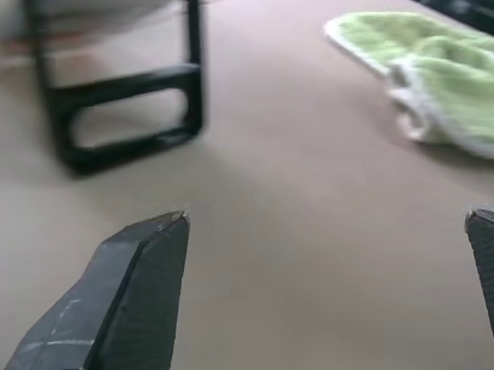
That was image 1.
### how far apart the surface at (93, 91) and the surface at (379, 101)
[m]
0.217m.

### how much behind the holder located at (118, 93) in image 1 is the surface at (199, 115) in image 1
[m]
0.034m.

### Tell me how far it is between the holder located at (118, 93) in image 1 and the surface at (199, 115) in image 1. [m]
0.047m.

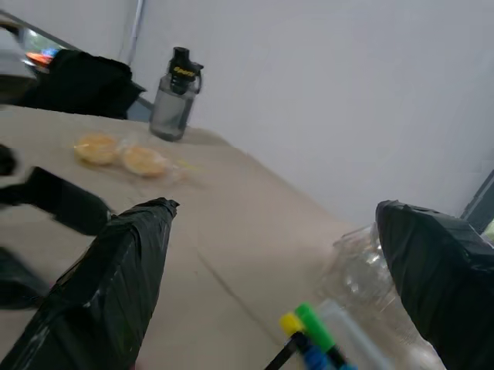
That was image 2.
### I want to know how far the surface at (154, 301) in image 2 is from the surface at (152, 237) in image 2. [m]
0.017m.

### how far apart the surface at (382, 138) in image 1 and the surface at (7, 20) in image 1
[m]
0.219m.

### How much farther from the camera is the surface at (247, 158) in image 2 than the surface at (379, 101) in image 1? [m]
0.438m.

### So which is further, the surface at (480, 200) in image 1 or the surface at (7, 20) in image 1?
The surface at (480, 200) in image 1.

